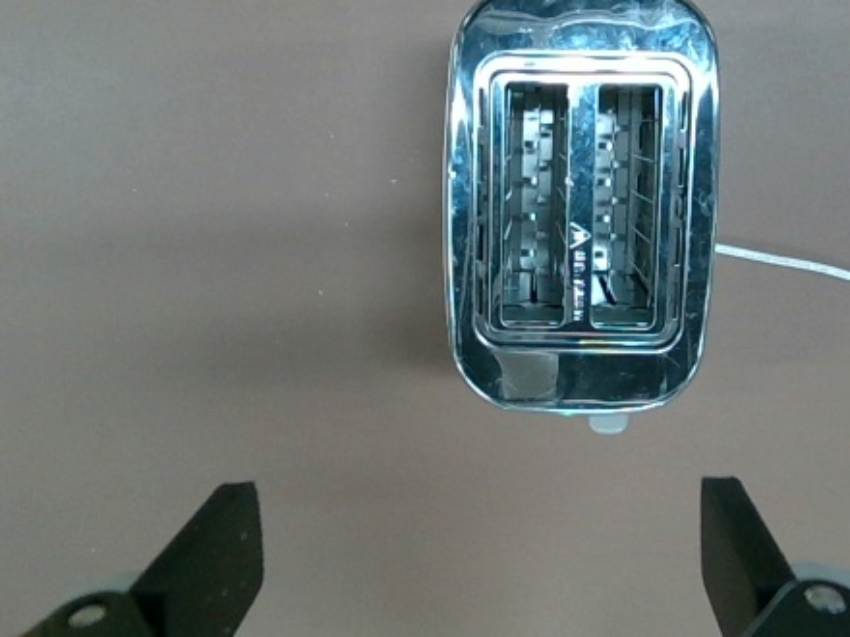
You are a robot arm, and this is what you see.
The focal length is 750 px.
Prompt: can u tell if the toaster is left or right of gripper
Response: Right.

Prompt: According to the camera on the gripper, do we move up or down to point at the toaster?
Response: Up.

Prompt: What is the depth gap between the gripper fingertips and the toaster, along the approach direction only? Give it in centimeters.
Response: 26.2 cm.

